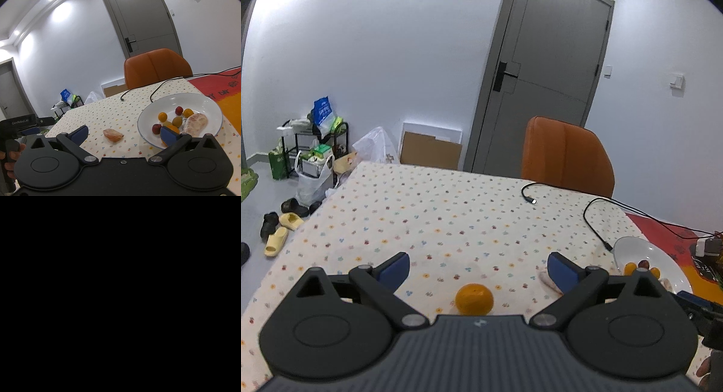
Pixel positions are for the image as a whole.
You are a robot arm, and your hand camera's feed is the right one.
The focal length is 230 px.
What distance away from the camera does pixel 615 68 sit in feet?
3.86

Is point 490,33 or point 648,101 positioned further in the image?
point 490,33

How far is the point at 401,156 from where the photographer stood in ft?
5.13

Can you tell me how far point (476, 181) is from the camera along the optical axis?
0.48 m

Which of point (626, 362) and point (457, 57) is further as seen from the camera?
point (457, 57)

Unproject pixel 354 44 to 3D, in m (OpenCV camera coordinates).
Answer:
(-0.911, -1.142, 1.149)

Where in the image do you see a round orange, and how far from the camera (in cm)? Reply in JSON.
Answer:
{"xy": [474, 299], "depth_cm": 20.1}

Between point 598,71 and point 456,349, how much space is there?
6.236ft

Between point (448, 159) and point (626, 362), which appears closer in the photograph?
point (626, 362)

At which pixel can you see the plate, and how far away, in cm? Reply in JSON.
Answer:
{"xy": [636, 250], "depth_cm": 34.0}

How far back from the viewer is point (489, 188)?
0.47 metres

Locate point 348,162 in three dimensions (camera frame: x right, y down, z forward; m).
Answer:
(-0.947, -0.277, 1.396)

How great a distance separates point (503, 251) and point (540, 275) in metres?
0.06

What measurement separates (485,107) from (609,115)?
887 millimetres

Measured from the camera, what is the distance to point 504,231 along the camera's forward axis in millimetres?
350

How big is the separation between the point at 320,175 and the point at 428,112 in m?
0.87

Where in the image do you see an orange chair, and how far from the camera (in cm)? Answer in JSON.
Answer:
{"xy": [566, 157], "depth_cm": 71.0}

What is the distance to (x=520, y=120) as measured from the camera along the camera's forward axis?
61.30 inches

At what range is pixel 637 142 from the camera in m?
1.01

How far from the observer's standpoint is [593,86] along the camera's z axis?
1.41 meters
